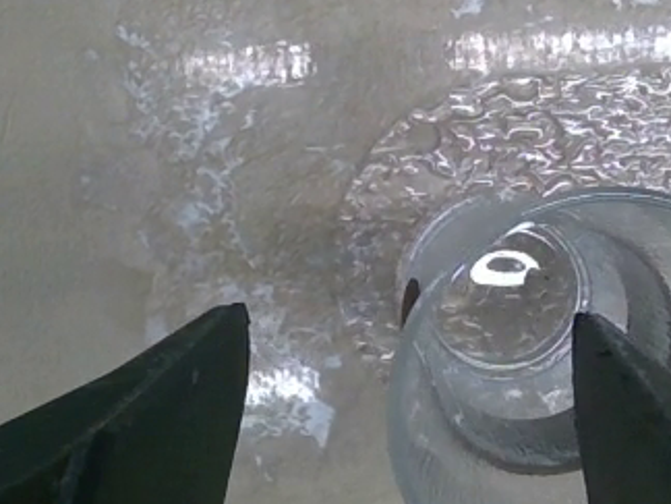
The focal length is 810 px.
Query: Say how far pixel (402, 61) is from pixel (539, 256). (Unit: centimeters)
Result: About 7.5 cm apart.
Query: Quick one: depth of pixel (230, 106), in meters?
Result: Estimated at 0.253 m.
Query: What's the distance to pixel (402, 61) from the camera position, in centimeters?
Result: Its depth is about 24.9 cm.
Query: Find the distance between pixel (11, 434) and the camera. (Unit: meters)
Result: 0.094 m, roughly.
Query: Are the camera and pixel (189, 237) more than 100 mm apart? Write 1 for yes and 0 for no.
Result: 1
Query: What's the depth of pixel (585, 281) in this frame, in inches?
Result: It's roughly 9.9 in from the lens.
